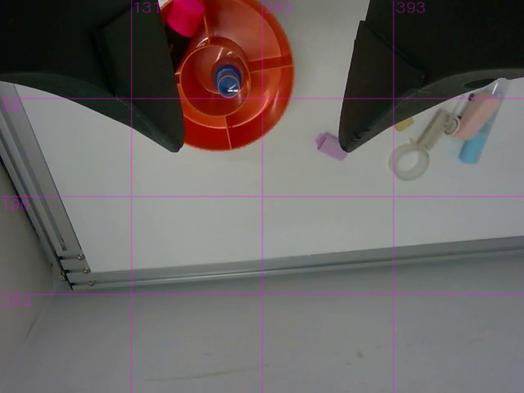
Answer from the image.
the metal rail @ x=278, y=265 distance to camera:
22.1 inches
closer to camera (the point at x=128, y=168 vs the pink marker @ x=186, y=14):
the pink marker @ x=186, y=14
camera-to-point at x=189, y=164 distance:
17.4 inches
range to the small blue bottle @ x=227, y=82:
9.7 inches
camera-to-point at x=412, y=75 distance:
3.0 inches
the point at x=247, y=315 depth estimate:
20.5 inches
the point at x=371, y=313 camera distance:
20.2 inches
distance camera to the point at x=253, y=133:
13.3 inches
